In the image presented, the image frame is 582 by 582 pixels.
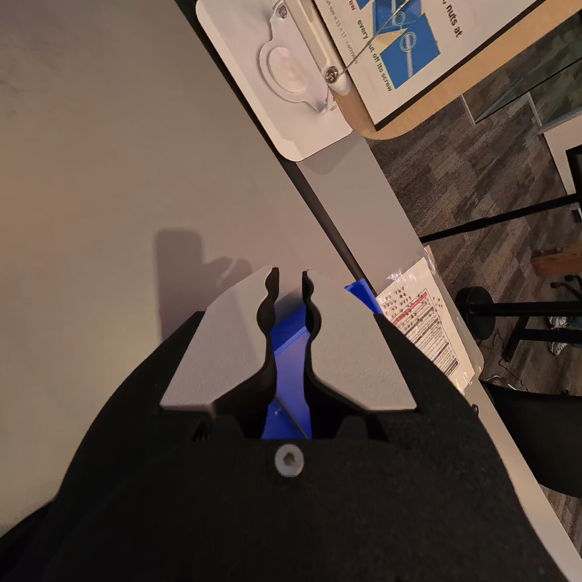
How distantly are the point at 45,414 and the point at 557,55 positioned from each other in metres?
5.295

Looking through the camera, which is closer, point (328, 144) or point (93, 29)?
point (93, 29)

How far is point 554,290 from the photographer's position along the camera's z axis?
7.979 feet

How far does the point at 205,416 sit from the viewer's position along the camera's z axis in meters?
0.061

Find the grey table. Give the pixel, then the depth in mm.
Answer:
[110, 157], 257 mm

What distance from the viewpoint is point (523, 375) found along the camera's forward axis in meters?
2.031

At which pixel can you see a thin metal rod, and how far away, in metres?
[294, 420], 0.313 metres

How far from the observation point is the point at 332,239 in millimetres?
379

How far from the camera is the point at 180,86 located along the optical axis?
0.959 feet

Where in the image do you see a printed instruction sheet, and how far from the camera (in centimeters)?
(393, 41), 19.5 centimeters

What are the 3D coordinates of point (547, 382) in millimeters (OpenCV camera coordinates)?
(2346, 837, 2230)

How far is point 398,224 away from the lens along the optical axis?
44.6 centimetres

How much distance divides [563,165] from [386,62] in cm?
401.9

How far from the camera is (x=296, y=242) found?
1.143 feet

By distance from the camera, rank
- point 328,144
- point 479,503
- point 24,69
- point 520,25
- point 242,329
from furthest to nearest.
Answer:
point 328,144 → point 24,69 → point 520,25 → point 242,329 → point 479,503

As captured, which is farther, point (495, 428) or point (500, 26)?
point (495, 428)

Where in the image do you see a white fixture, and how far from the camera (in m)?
(292,78), 0.352 m

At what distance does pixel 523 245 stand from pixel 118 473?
3.102 m

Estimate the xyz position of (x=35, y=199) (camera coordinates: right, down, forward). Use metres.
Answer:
(-0.238, -0.085, 0.228)

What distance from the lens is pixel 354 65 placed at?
211 millimetres

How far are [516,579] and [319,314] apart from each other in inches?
2.77
